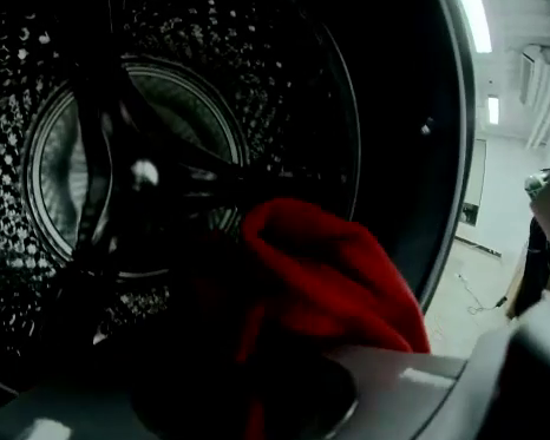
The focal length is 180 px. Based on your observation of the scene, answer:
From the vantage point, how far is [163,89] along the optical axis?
0.311 meters

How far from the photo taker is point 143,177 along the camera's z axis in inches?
13.90

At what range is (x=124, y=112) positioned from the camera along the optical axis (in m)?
0.265

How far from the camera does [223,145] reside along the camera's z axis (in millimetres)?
451
